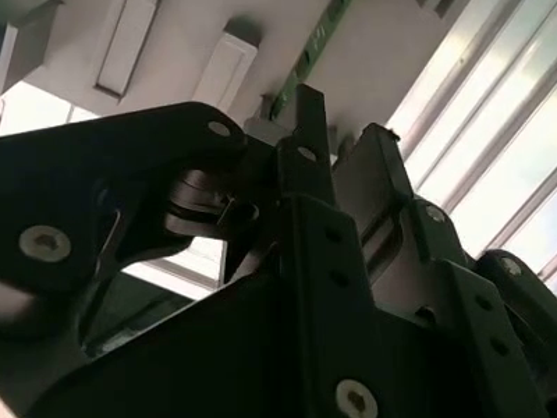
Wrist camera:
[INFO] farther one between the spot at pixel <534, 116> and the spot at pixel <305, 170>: The spot at pixel <534, 116>
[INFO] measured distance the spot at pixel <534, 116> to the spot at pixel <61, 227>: 250 mm
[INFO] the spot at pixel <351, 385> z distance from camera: 69 mm
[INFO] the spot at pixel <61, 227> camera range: 77 mm
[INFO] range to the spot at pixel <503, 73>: 254 mm
